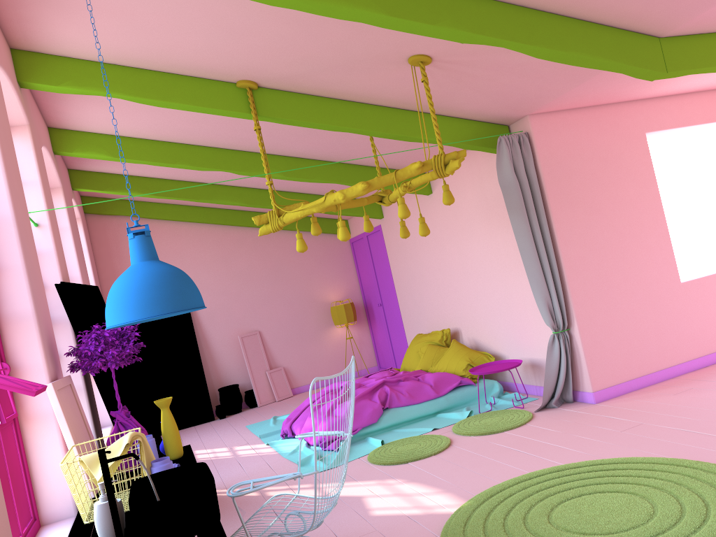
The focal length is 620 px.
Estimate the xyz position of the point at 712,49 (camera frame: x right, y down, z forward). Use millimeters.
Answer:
(2702, -1724, 4722)

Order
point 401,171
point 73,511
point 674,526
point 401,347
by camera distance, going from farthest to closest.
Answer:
point 401,347
point 401,171
point 73,511
point 674,526

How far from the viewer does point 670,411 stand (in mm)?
5324

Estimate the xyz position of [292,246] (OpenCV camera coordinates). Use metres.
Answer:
(-1.21, -0.54, 11.46)

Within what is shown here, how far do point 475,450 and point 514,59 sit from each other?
10.9ft

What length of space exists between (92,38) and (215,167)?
8.90 ft

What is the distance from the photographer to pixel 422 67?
5.01 metres

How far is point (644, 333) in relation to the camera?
6.37 m

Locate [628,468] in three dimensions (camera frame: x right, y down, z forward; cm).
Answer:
(181, 128, 413)

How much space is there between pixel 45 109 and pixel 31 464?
4.23m

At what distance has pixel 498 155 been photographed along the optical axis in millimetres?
6146

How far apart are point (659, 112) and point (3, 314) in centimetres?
648

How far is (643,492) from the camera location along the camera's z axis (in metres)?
3.69

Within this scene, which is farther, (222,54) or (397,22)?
(222,54)

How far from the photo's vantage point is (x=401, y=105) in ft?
19.7

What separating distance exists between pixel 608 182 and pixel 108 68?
491cm

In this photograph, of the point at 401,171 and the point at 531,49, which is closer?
the point at 531,49

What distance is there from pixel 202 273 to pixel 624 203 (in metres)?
7.11

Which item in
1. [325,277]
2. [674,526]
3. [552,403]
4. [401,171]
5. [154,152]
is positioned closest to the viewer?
[674,526]

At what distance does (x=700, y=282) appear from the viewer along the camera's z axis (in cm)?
668

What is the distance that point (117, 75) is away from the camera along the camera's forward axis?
17.2 feet

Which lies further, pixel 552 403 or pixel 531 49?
pixel 552 403

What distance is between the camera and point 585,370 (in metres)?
6.13
